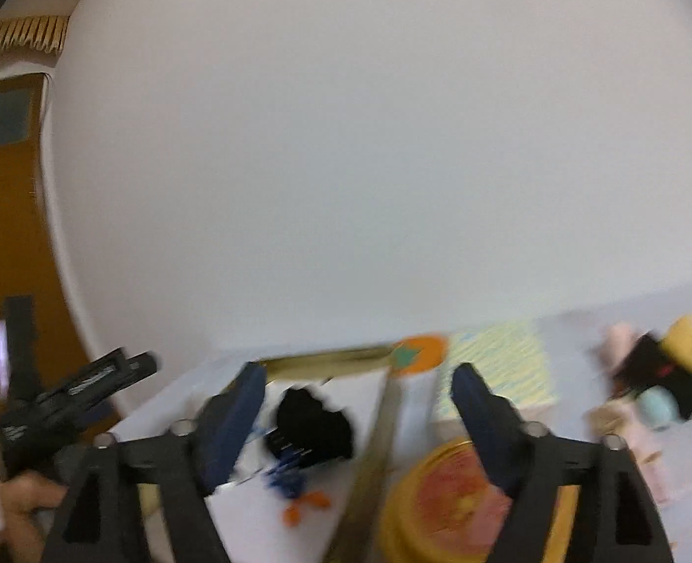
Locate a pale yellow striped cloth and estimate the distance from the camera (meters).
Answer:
(497, 366), 0.216 meters

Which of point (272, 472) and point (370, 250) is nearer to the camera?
point (272, 472)

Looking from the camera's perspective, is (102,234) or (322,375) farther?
(102,234)

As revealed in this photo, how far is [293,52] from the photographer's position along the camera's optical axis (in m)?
0.32

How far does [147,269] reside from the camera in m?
0.55

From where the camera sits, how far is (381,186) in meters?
0.36

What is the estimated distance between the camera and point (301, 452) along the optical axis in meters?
0.21

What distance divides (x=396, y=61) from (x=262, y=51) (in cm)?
19.2

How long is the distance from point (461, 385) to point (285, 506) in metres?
0.19

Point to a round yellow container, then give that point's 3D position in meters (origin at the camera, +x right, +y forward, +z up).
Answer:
[453,514], at (0.050, 0.108, -0.112)

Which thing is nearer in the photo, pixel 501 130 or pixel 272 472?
pixel 272 472

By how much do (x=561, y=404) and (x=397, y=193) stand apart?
29.4cm

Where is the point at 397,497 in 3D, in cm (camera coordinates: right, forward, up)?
(2.6, 13.2, -11.6)

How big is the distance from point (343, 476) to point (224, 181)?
0.42 meters

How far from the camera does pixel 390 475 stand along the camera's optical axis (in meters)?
0.20

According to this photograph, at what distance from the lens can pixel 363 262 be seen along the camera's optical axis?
40.4 cm

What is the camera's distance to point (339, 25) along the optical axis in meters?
0.29

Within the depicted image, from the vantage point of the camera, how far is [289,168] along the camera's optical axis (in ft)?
1.26

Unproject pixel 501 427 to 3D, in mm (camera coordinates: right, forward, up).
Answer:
(43, 70, -41)
